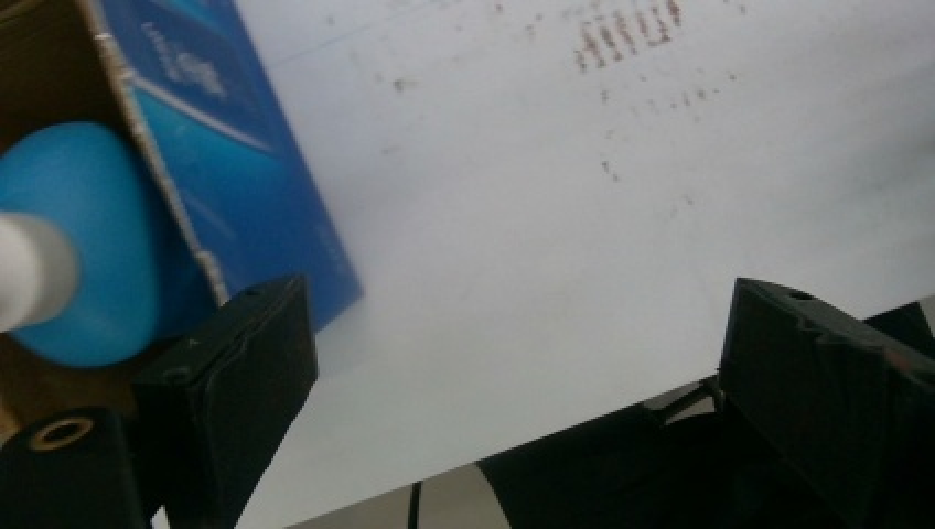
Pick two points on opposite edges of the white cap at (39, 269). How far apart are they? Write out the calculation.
Physical span: about 2.9 cm
Edge pixels: (39, 219), (39, 320)
Span in pixels = 320 - 219 = 101 px
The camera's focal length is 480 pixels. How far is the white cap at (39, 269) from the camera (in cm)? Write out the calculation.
Distance = focal length * physical span / span in pixels = 480 * 2.9 / 101 = 13.8 cm
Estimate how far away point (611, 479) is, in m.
0.43
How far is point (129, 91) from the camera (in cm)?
15.0
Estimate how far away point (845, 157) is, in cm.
31.7
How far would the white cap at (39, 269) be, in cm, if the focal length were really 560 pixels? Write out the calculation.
Distance = focal length * physical span / span in pixels = 560 * 2.9 / 101 = 16.1 cm
